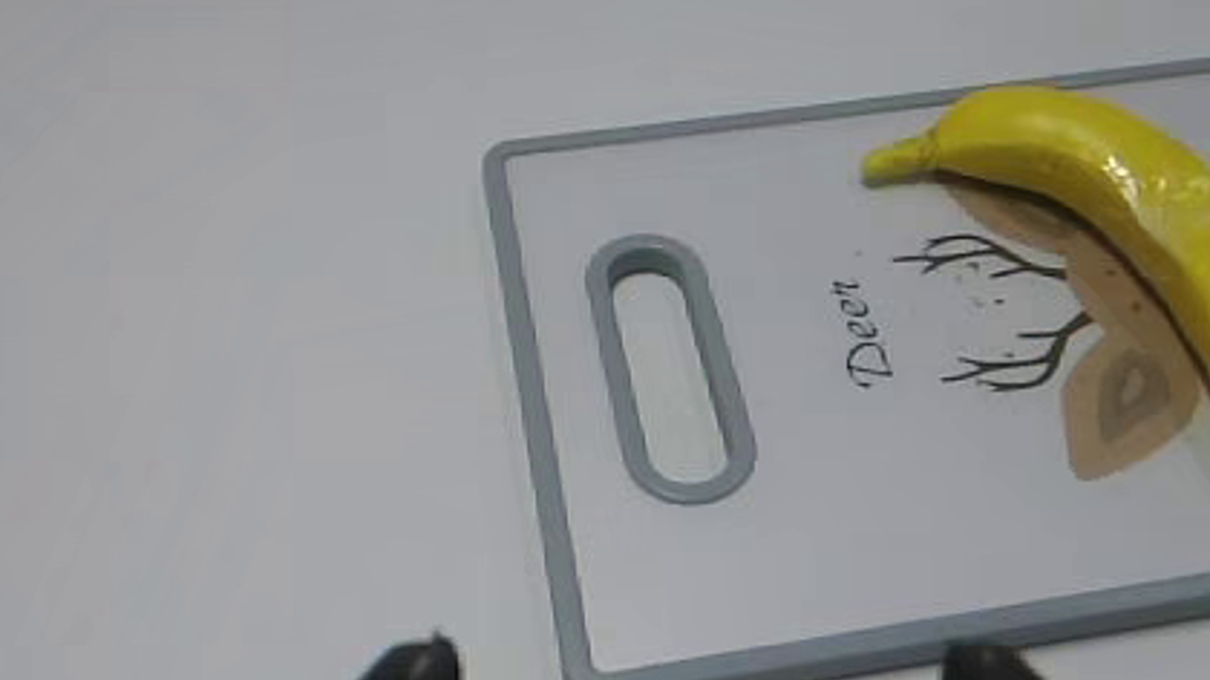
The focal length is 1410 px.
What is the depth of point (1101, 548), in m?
0.41
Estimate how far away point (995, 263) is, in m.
0.48
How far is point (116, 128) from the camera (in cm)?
53.7
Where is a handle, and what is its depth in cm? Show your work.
Location: (641, 255)
Opposite edges: (610, 384), (730, 354)
Size in pixels = sqrt((730 - 610)**2 + (384 - 354)**2) = 124 px
Actual size ~ 4.0 cm
Distance from the camera = focal length * actual size / size in pixels = 1410 * 4.0 / 124 = 45.5 cm
